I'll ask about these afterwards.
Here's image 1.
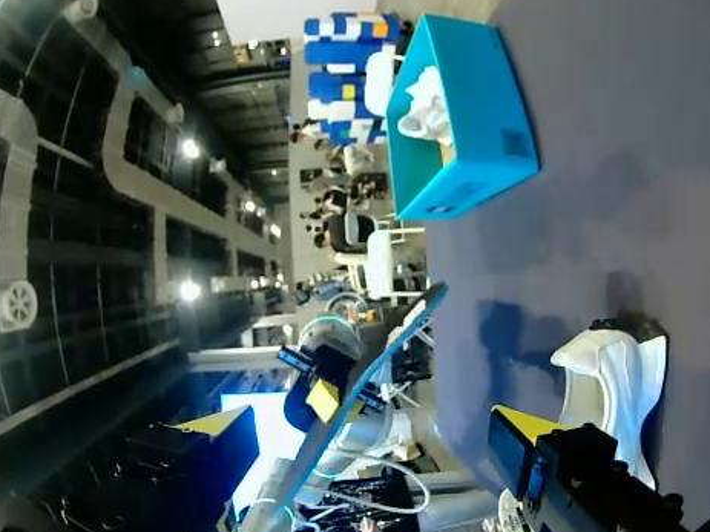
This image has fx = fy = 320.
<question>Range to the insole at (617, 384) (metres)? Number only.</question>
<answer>0.20</answer>
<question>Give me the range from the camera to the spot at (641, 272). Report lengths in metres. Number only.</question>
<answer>0.24</answer>
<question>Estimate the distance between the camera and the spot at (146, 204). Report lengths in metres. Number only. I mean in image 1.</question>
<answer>4.76</answer>
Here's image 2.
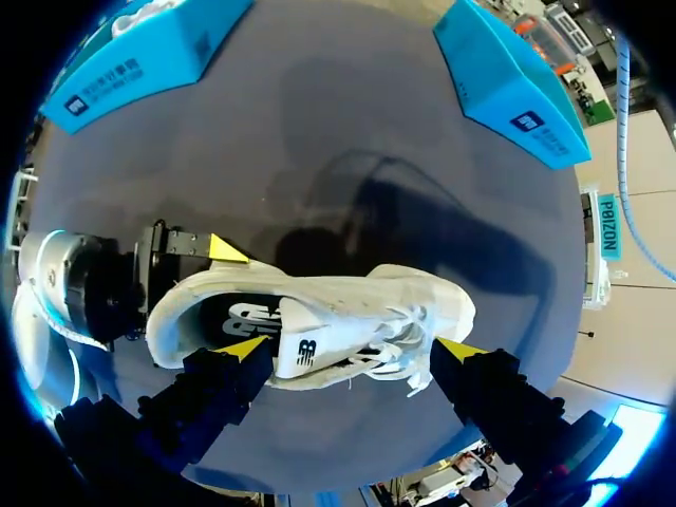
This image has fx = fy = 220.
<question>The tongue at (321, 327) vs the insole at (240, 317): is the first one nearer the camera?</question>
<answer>yes</answer>
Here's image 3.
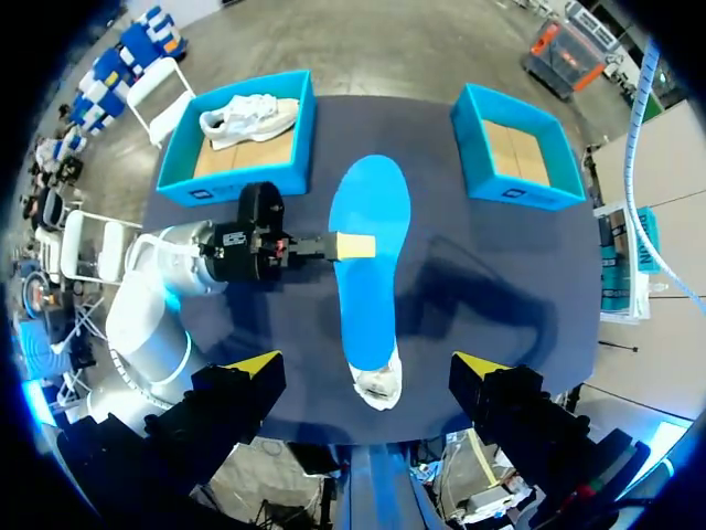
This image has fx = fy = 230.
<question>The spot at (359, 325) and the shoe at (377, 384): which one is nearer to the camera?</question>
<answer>spot at (359, 325)</answer>
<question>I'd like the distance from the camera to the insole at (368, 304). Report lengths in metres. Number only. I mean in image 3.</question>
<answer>0.24</answer>
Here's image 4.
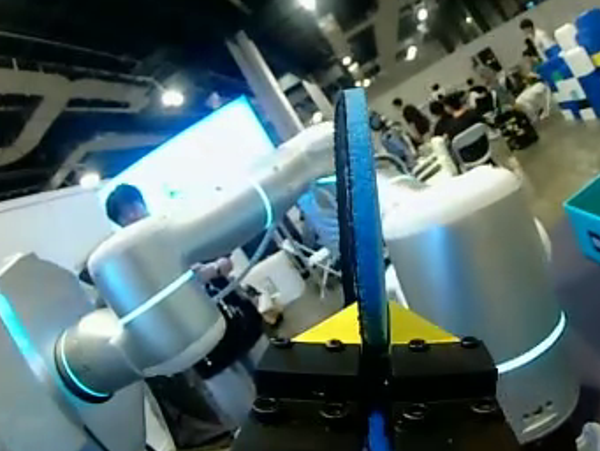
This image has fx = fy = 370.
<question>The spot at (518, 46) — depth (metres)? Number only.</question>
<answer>4.94</answer>
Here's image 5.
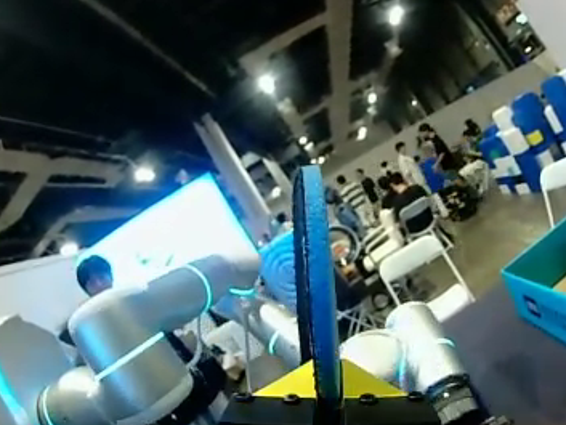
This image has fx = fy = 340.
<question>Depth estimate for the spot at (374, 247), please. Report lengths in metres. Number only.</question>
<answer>3.26</answer>
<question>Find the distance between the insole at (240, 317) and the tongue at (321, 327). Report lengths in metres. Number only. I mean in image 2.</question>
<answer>0.09</answer>
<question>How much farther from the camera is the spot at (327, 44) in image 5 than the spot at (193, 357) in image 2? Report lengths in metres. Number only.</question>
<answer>5.73</answer>
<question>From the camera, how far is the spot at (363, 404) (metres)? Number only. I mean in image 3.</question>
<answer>0.50</answer>
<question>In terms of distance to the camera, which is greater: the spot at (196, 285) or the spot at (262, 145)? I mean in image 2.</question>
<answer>spot at (262, 145)</answer>
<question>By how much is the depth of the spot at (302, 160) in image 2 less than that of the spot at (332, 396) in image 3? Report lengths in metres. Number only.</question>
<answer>0.28</answer>
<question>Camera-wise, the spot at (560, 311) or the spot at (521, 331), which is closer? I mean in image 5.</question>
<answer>spot at (560, 311)</answer>
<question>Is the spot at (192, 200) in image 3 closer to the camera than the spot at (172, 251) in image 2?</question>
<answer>no</answer>
